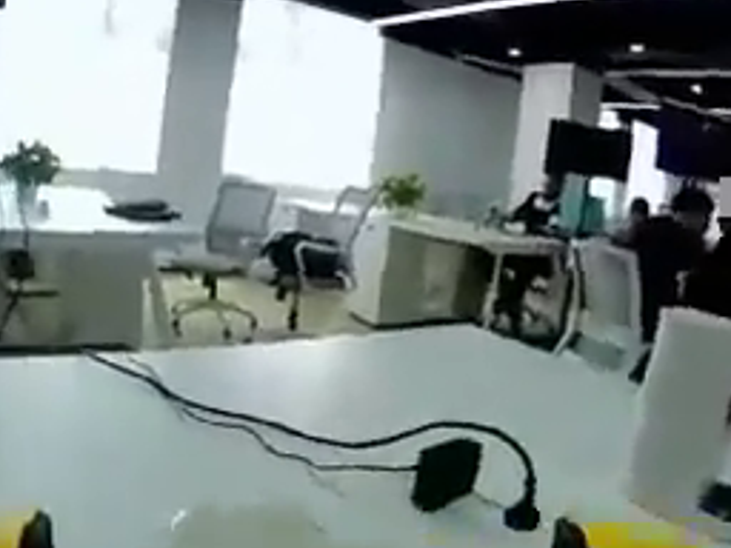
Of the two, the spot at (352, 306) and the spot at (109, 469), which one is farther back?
spot at (352, 306)
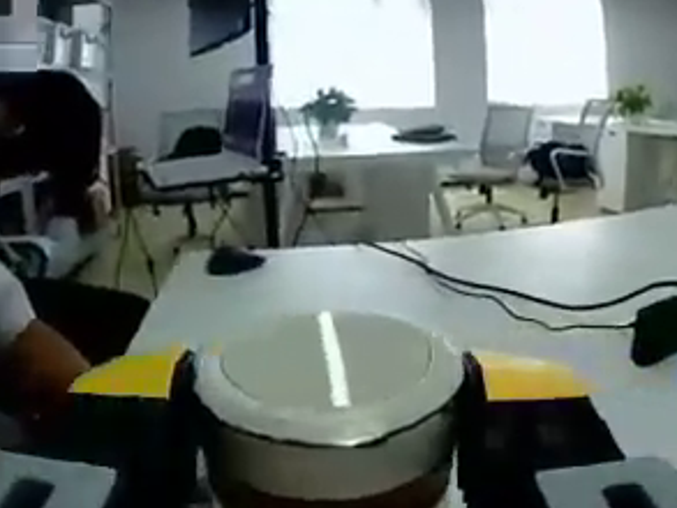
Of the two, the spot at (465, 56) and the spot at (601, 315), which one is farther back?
spot at (465, 56)
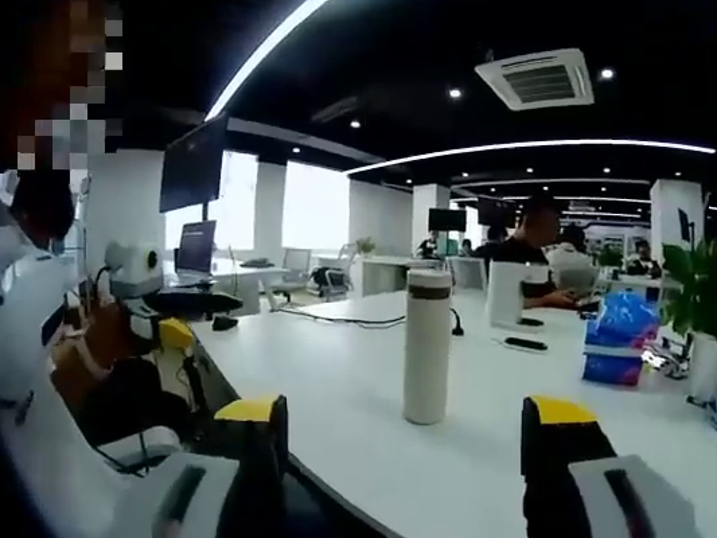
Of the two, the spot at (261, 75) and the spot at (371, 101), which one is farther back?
spot at (371, 101)
